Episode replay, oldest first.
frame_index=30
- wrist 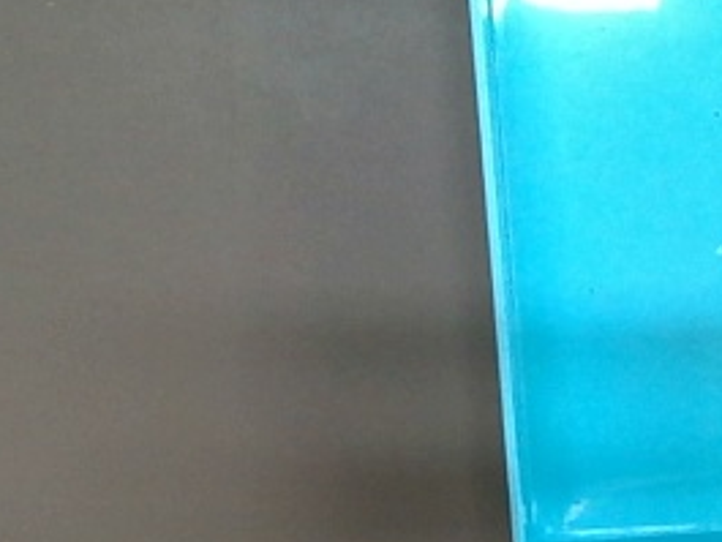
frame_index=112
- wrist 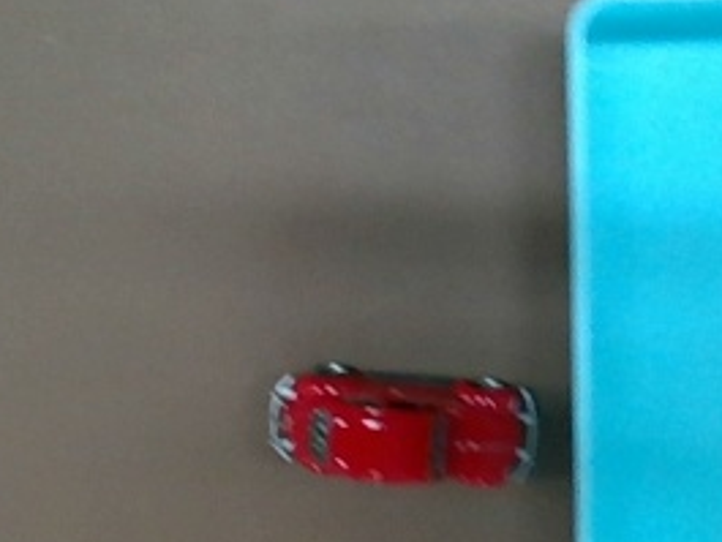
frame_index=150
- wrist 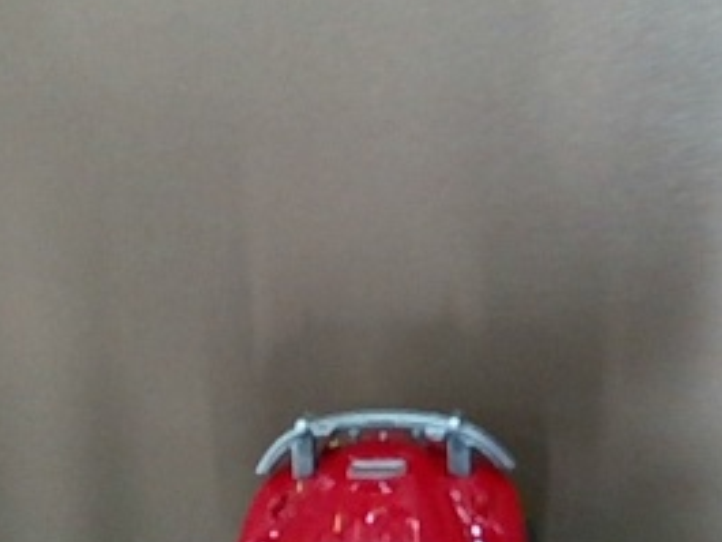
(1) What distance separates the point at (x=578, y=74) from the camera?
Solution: 155 mm
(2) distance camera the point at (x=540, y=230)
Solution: 158 mm
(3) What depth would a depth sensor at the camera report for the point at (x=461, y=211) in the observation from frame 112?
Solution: 455 mm
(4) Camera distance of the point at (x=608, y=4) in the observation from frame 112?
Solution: 334 mm
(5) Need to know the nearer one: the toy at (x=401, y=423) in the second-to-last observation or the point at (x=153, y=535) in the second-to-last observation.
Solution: the toy at (x=401, y=423) in the second-to-last observation
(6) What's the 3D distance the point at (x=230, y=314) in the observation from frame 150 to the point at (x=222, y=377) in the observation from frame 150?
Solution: 10 mm
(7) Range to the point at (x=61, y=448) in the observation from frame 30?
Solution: 573 mm
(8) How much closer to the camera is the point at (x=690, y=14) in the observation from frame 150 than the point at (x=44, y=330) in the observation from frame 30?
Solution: 415 mm
